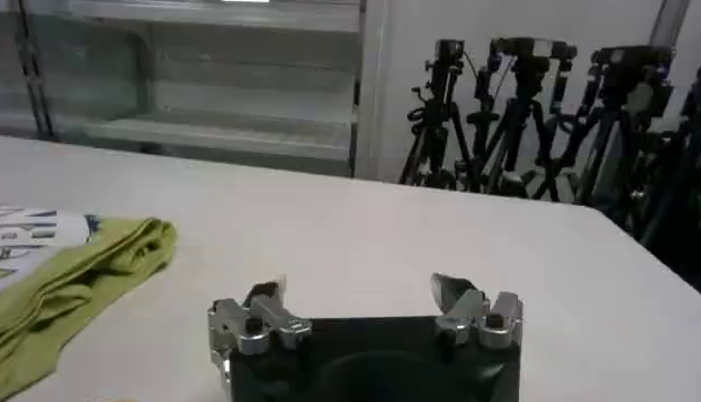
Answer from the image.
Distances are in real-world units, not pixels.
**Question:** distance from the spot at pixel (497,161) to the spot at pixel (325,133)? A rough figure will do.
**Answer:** I'd say 581mm.

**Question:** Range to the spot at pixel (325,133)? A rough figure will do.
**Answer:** I'd estimate 1283mm.

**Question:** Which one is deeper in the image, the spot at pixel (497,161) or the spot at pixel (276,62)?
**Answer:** Looks like the spot at pixel (276,62).

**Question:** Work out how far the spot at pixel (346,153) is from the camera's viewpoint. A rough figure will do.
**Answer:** Roughly 1107mm from the viewpoint.

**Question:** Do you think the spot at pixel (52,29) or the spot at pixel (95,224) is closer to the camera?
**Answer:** The spot at pixel (95,224), by the look of it.

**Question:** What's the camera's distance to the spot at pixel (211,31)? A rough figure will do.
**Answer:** 1419mm.

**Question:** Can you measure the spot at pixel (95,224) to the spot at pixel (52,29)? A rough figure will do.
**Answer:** approx 1082mm

